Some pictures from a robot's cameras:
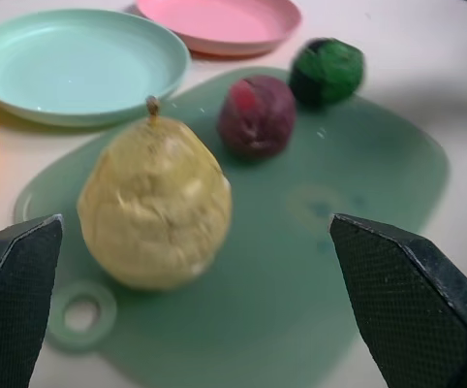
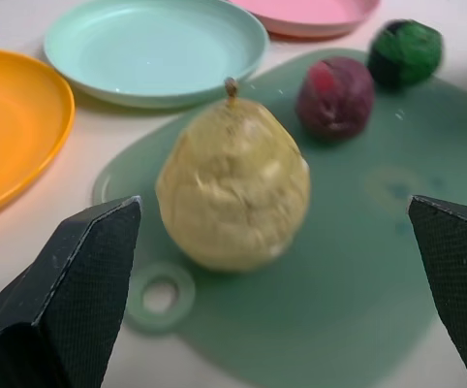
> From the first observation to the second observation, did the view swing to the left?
yes
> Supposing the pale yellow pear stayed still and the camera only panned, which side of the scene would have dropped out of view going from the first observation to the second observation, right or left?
right
